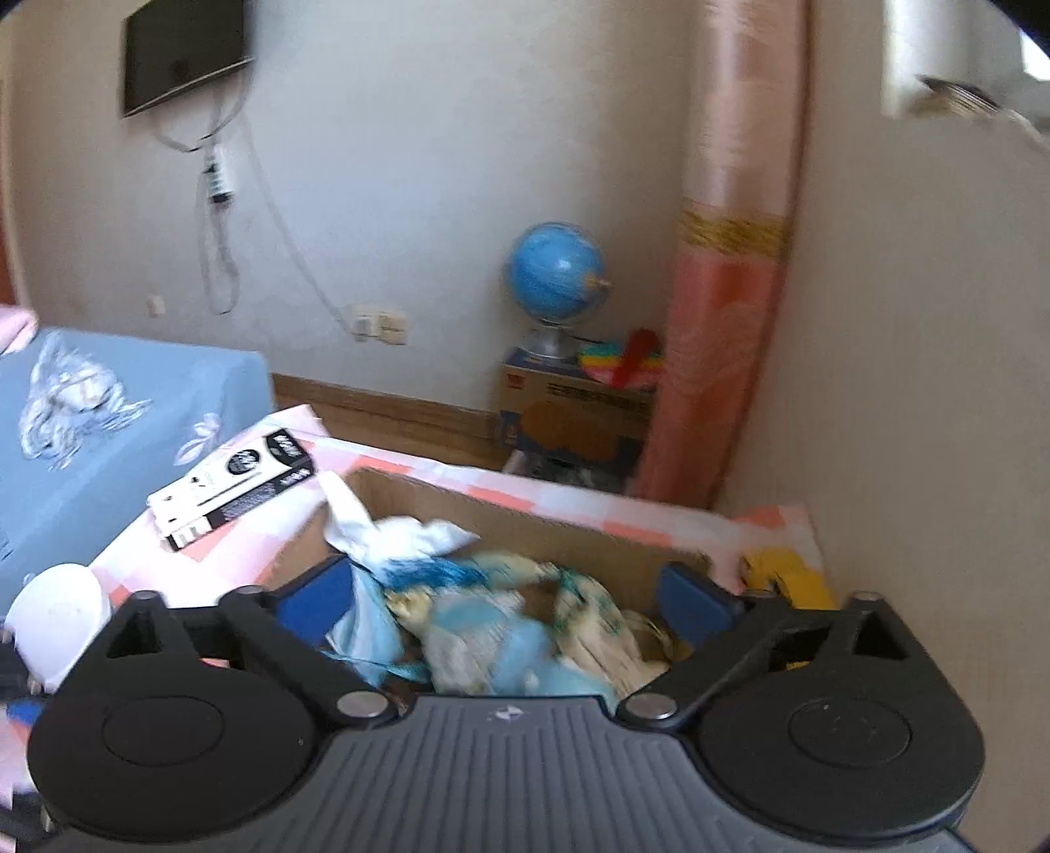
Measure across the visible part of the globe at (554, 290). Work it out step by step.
True span ~ 18.2 cm
Opposite edges: (518, 301), (604, 277)
Span in pixels = sqrt((604 - 518)**2 + (301 - 277)**2) = 89 px
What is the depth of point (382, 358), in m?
1.388
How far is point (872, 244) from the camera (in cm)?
30.9
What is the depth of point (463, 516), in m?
0.301
